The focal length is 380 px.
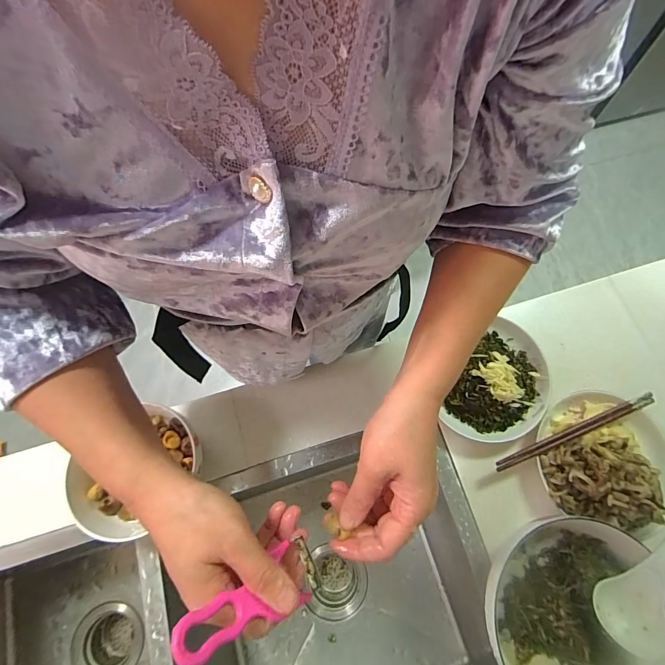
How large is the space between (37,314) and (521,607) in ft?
1.759

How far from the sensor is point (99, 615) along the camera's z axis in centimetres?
62.4

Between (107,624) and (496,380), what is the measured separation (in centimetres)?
73.2

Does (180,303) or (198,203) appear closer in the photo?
(198,203)

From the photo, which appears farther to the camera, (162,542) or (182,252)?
(162,542)

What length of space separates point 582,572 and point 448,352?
33.7 centimetres

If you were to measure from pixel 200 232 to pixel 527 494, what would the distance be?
1.652 ft

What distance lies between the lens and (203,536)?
0.245 meters

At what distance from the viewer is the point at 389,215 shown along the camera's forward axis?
0.762 feet

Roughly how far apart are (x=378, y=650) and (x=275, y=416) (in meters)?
0.409

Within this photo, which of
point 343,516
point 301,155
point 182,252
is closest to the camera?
point 301,155

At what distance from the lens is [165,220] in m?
0.204

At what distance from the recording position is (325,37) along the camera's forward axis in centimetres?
15.9

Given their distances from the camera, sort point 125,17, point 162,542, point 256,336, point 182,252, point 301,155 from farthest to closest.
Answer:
point 256,336
point 162,542
point 182,252
point 301,155
point 125,17

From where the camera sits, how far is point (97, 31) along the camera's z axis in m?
0.145

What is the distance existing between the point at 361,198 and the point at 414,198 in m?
0.037

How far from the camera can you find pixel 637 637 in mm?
378

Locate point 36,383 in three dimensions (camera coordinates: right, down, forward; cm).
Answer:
(-19.9, 3.4, 25.8)

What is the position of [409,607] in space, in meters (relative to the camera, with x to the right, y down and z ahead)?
(0.126, 0.447, 0.610)

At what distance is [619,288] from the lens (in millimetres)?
585

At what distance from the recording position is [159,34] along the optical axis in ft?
0.481

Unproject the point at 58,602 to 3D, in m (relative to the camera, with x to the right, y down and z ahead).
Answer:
(-0.433, 0.427, 0.610)

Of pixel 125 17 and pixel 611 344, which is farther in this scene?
pixel 611 344
